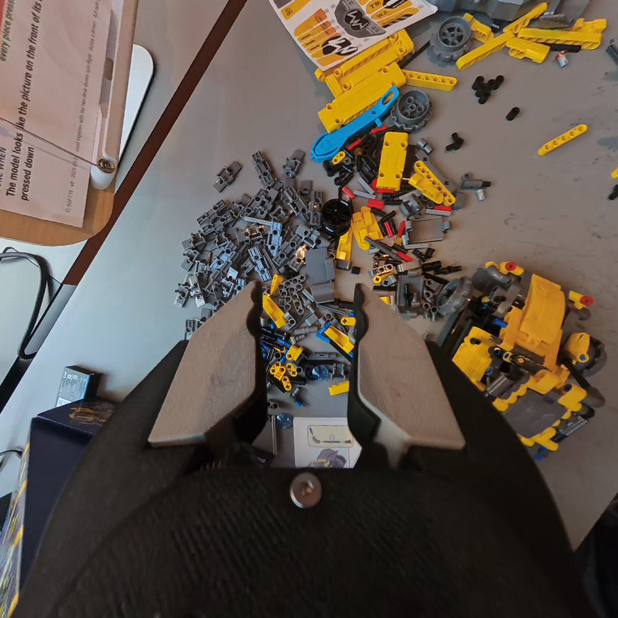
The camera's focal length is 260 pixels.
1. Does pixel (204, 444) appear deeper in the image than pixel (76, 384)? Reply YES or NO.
NO
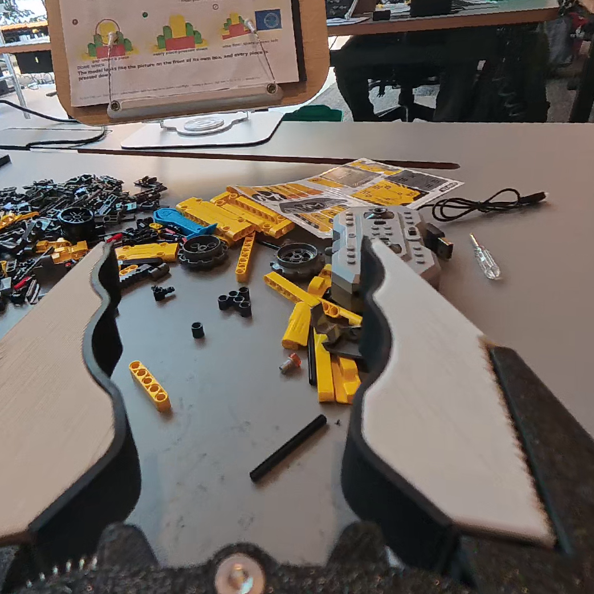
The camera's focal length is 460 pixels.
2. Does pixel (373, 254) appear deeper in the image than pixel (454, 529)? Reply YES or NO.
YES
